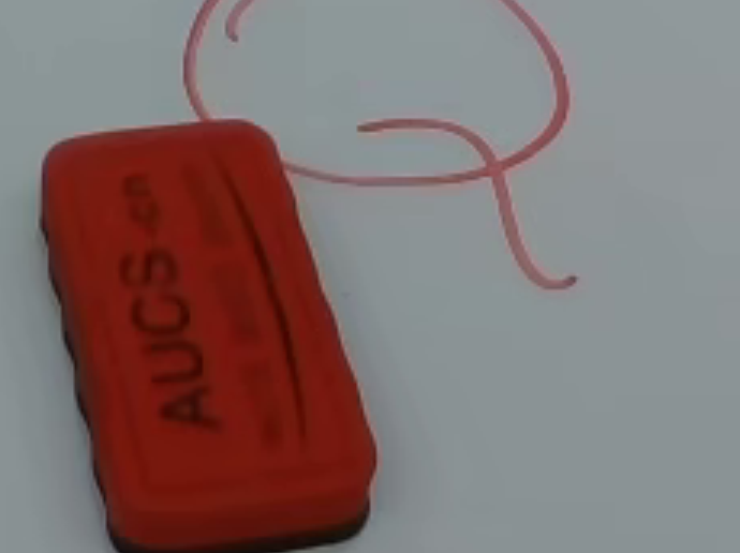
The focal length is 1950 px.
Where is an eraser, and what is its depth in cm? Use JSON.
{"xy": [204, 339], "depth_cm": 43.3}
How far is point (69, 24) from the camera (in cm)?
52.5
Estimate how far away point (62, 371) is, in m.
0.453
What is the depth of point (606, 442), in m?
0.442
